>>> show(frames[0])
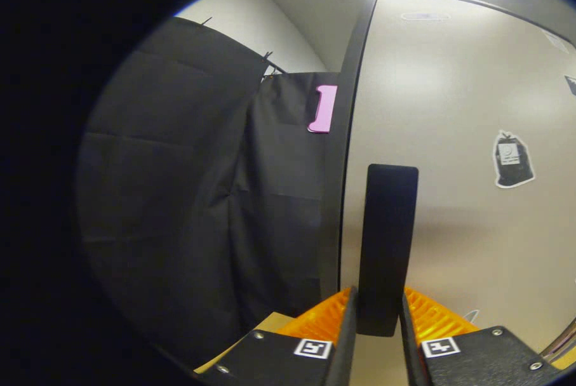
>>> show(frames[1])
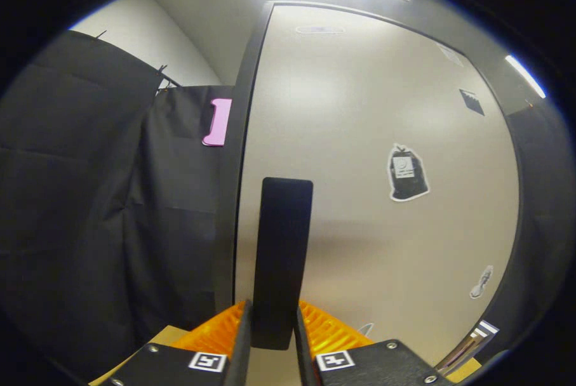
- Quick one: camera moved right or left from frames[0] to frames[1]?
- right
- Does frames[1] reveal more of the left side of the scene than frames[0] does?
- no
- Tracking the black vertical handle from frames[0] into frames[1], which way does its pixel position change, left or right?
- left
